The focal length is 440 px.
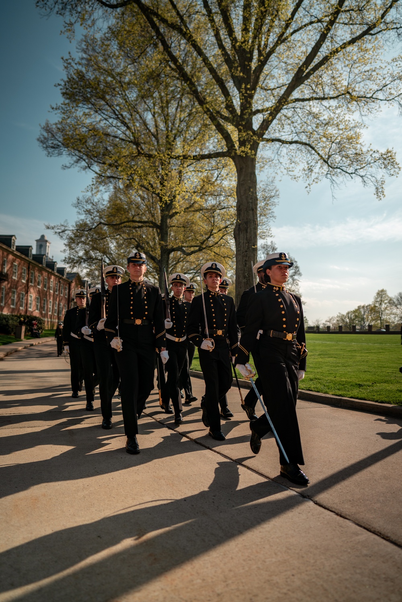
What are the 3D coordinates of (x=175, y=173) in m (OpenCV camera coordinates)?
(-1.18, -5.79, 20.17)

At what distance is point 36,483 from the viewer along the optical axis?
13.0 feet

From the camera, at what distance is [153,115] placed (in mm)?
24891

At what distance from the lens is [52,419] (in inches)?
272

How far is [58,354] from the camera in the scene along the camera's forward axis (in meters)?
21.2

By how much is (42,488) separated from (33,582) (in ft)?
5.01

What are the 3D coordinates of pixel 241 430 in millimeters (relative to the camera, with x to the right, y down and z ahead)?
(560, 1801, 6152)

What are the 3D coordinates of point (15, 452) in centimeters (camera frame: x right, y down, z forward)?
(-210, 171, 502)

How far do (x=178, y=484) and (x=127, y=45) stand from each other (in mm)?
18476

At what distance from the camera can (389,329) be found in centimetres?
5288

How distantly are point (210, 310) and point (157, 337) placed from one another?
1.04m

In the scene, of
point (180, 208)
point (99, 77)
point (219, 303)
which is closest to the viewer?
point (219, 303)

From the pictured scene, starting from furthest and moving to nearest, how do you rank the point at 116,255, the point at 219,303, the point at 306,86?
the point at 116,255
the point at 306,86
the point at 219,303

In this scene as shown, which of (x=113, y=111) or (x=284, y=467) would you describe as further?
(x=113, y=111)

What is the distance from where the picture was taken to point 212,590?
2.32 m

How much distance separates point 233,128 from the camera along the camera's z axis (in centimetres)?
1942

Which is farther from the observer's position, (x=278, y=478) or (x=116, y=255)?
(x=116, y=255)

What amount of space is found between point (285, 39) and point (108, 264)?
1893cm

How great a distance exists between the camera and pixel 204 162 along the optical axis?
70.1 ft

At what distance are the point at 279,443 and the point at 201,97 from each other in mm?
15533

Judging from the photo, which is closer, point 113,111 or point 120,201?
point 113,111

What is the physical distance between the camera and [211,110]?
655 inches

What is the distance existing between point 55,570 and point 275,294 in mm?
3198
